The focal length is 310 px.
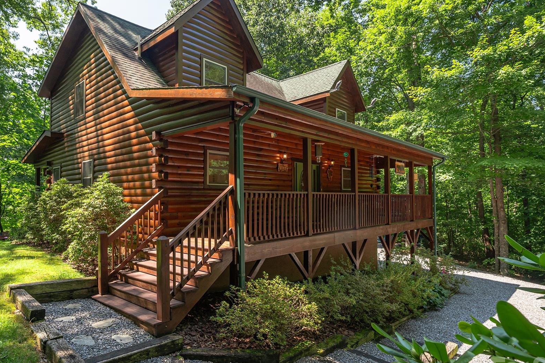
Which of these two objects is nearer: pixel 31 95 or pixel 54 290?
pixel 54 290

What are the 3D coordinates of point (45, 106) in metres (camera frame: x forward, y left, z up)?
(20.86, 16.26, 5.39)

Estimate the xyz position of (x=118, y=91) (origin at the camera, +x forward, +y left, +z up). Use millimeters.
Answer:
(8749, 4537, 2651)

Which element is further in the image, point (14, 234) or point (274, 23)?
point (274, 23)

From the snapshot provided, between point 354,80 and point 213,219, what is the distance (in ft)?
35.5

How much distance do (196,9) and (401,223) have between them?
9735 millimetres

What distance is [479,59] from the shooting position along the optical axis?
533 inches

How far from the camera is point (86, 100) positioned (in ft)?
33.8

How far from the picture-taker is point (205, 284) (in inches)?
207

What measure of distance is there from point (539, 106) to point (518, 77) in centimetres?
403

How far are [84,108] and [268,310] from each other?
380 inches

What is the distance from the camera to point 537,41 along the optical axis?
520 inches

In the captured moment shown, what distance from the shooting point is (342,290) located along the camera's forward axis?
7.09 metres

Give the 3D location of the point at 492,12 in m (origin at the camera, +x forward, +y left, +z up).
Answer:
(15.39, -10.20, 7.88)

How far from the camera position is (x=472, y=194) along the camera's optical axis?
2115cm

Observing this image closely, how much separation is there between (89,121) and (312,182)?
8.31 metres

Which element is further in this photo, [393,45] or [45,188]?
[393,45]

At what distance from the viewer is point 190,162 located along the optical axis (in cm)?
789

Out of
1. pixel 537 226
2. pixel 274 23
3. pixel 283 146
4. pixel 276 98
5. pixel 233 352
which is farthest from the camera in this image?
pixel 274 23

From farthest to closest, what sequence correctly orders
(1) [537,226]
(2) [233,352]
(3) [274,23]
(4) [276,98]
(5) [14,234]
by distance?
(3) [274,23]
(1) [537,226]
(5) [14,234]
(4) [276,98]
(2) [233,352]

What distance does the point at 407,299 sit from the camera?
25.5 ft

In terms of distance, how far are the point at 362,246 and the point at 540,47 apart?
11.2 meters

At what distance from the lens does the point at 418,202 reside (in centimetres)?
1292
